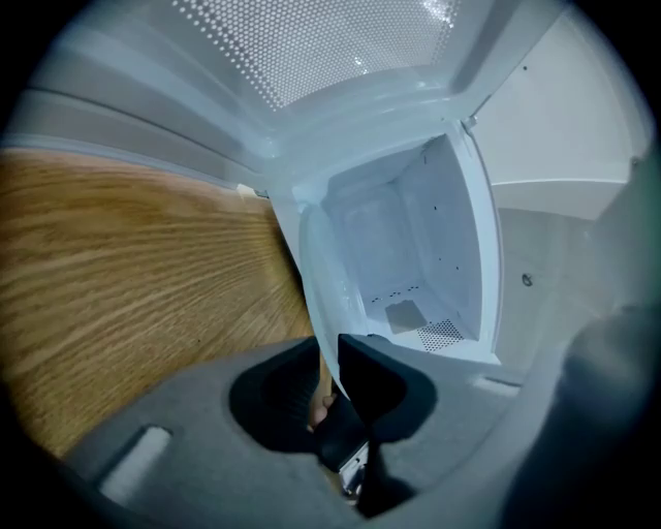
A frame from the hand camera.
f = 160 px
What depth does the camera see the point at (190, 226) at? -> 8.1 cm
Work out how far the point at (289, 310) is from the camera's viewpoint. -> 16.1 cm
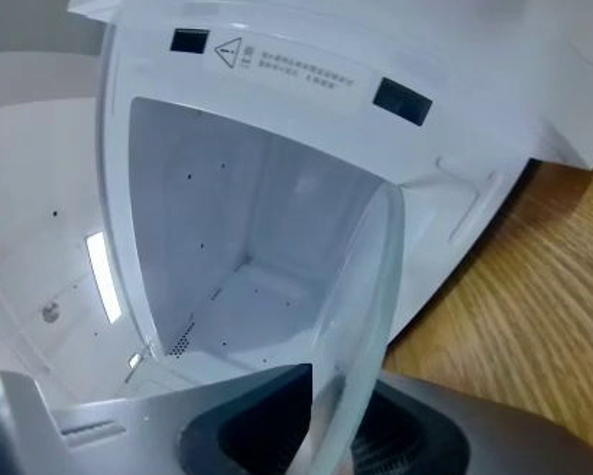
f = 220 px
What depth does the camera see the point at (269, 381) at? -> 8.1 cm
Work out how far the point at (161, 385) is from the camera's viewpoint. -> 21.4 cm
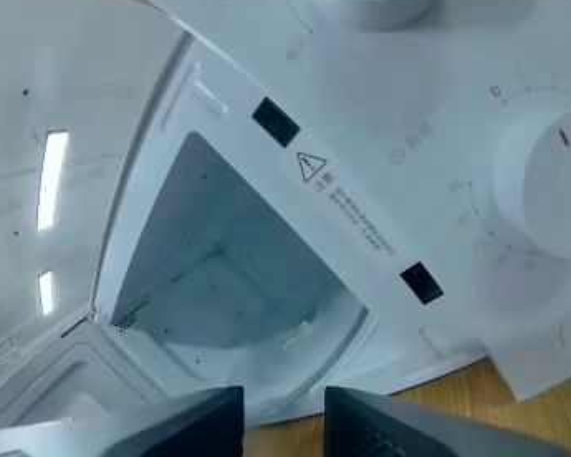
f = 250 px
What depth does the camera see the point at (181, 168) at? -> 14.8 cm
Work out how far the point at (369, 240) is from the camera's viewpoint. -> 11.3 cm
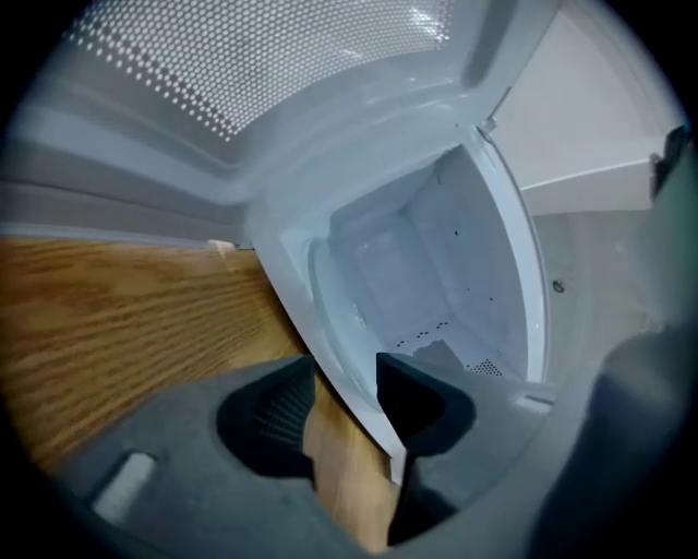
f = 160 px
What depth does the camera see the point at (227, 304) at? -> 10.4 cm
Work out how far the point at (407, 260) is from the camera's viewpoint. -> 36.2 cm
